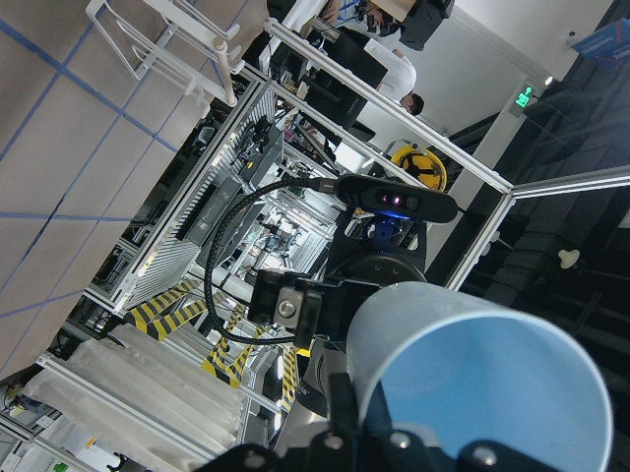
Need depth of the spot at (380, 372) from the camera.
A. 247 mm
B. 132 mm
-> B
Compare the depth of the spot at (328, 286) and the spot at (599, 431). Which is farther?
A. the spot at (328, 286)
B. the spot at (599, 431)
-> A
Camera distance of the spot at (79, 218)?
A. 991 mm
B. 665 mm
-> A
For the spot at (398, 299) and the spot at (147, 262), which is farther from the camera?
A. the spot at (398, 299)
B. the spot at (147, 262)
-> B
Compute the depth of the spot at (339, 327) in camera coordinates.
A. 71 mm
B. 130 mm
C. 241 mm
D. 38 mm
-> C
